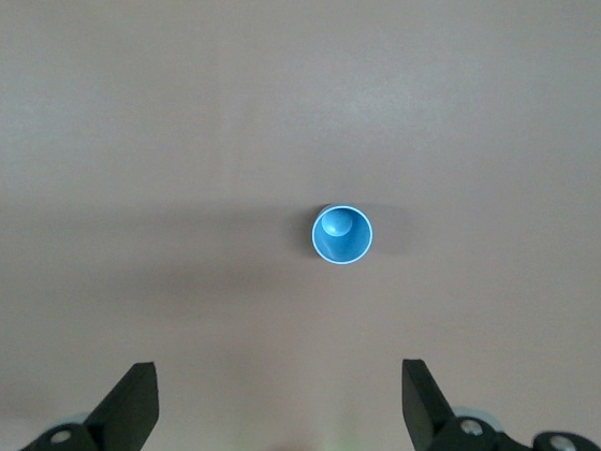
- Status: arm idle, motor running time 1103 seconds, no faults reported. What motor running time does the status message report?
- 1103 seconds
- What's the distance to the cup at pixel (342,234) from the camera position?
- Around 64.0 centimeters
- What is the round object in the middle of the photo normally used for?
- It is normally used for holding a drink.
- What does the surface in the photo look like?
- Plain, smooth and light grey
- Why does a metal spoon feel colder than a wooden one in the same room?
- Metal conducts heat away from your hand faster than wood does.
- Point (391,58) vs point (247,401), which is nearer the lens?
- Point (391,58)
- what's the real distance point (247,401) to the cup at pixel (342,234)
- Around 33.1 centimeters
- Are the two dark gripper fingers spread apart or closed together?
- They are spread apart.
